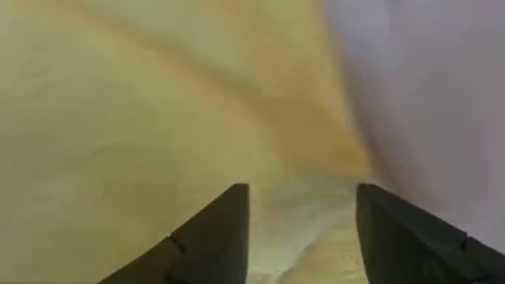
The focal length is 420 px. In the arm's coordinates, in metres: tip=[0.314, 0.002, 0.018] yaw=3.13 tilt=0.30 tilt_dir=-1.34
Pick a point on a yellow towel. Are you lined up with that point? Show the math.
Yellow towel: at (301, 261)
Spot straight below the gripper: (302, 181)
Gap right in the image ≈ 0.000 m
Gap up in the image ≈ -0.025 m
Image right, in the arm's axes = (cos(yaw), sin(yaw)) = (cos(3.13), sin(3.13)) = (-1.000, 0.012)
Image up, in the arm's axes = (-sin(yaw), cos(yaw)) = (-0.012, -1.000)
Move = gap right * image right + gap up * image up = 0.000 * (-1.000, 0.012) + (-0.025) * (-0.012, -1.000) = (0.000, 0.025) m
Target = tip + move = (0.314, 0.002) + (0.000, 0.025) = (0.314, 0.027) m
Distance to move = sqrt(0.000^2 + 0.025^2) = 0.025 m
Lined up (within 0.02 m)? 0.025 >= 0.02, so no
